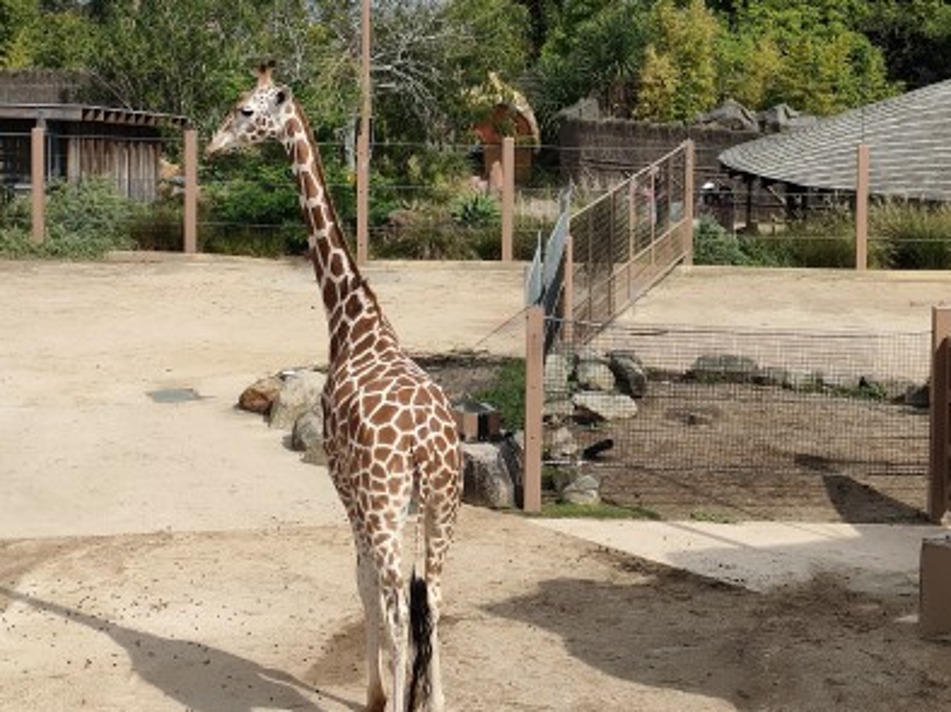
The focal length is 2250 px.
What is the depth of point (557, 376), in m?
16.91
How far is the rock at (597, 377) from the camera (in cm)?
1718.8
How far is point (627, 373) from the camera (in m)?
17.14
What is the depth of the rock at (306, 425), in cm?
1574.2
